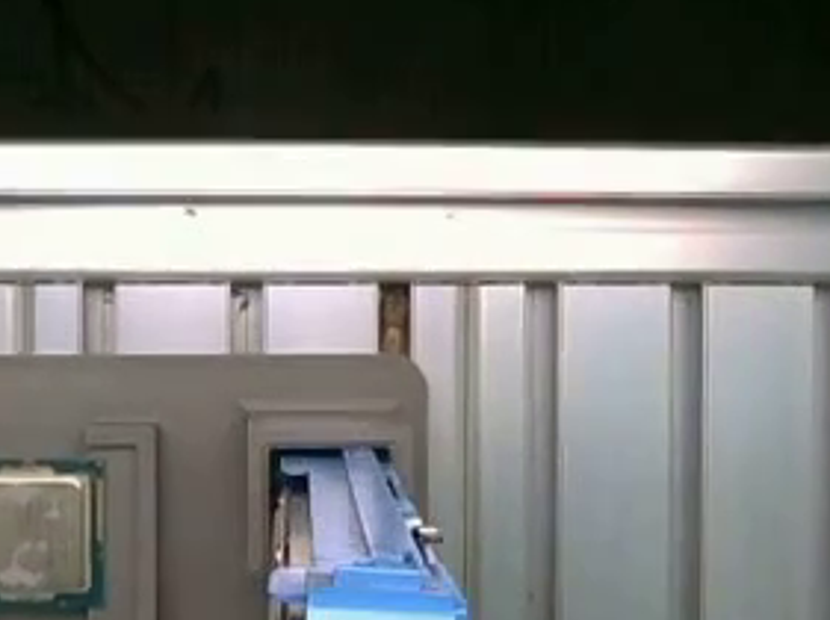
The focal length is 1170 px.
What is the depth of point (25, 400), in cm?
30.4
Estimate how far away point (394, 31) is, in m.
1.15
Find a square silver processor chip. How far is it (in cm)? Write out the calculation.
Pixel: (28, 515)
Edges: (28, 465), (28, 600)
Size in the image = 600 − 465 = 135 px
True size ≈ 3.4 cm
Distance = focal length × true size ÷ size in the image = 1170 × 3.4 ÷ 135 = 29.5 cm
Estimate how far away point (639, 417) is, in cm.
31.9
